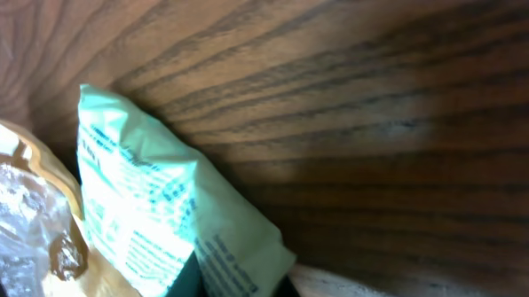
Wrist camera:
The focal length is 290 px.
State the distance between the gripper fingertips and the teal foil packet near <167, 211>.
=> 3.0 cm
